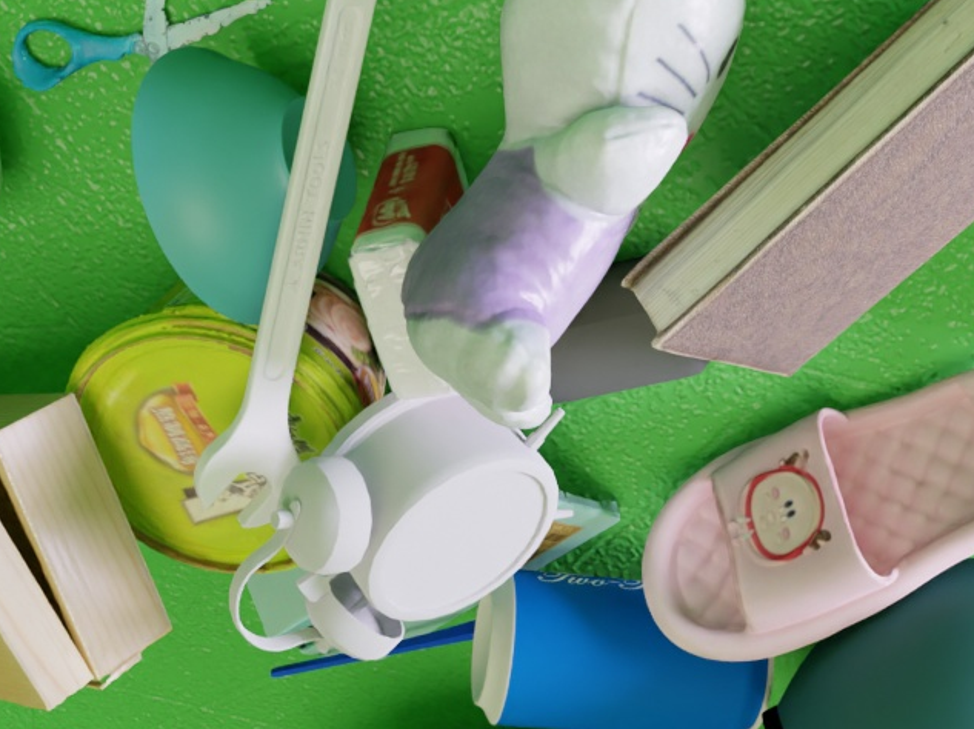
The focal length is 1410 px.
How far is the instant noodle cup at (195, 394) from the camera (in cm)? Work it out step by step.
Edges: (112, 485), (365, 323)
True span ≈ 14.4 cm
Span in pixels = √((365 − 112)² + (485 − 323)²) = 300 px
Distance from the camera = focal length × true span ÷ span in pixels = 1410 × 14.4 ÷ 300 = 67.7 cm
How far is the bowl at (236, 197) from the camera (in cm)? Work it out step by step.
Edges: (246, 63), (246, 325)
True span ≈ 11.0 cm
Span in pixels = 325 − 63 = 262 px
Distance from the camera = focal length × true span ÷ span in pixels = 1410 × 11.0 ÷ 262 = 59.2 cm
